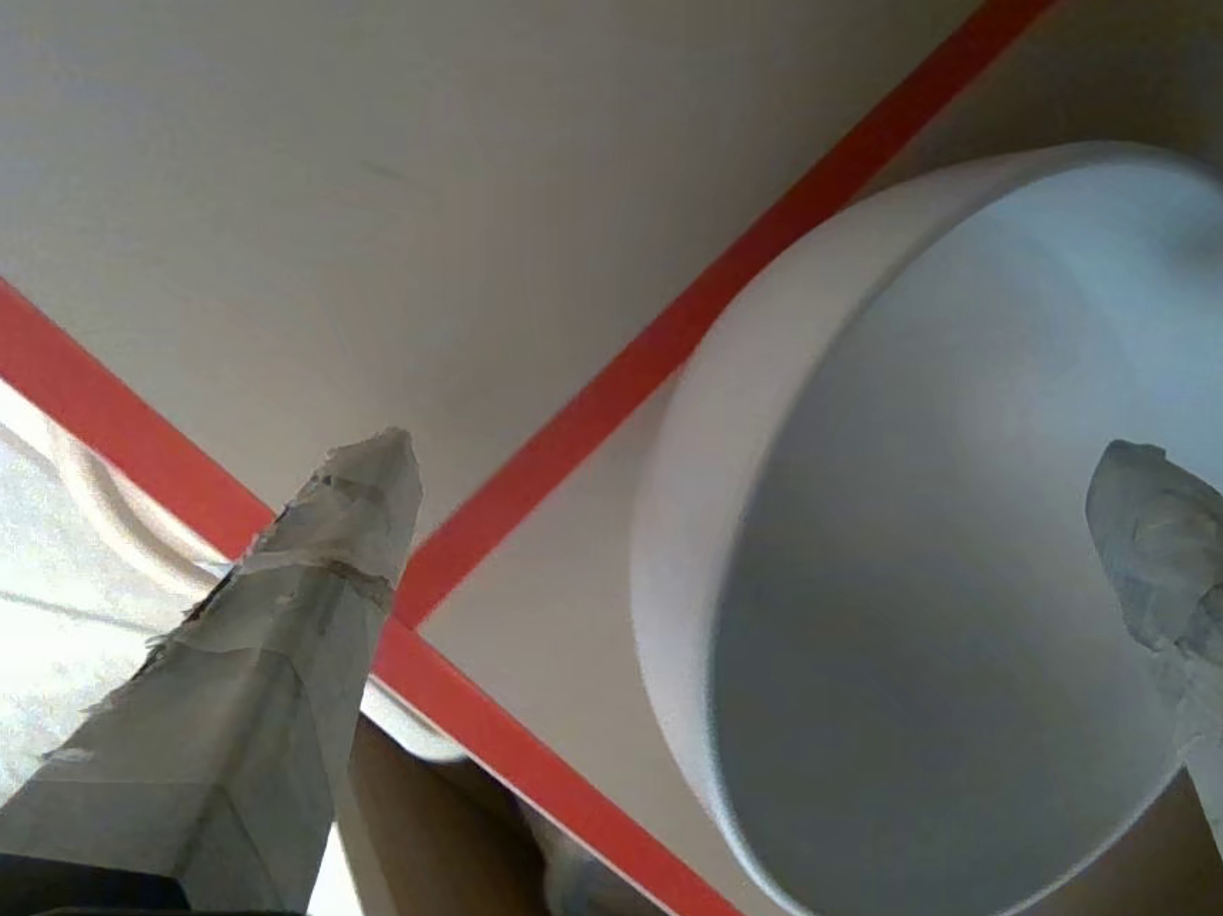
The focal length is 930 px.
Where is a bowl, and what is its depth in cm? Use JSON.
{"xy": [979, 568], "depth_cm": 16.9}
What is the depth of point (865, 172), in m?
0.16
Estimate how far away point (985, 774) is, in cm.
15.7
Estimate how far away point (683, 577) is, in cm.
10.6
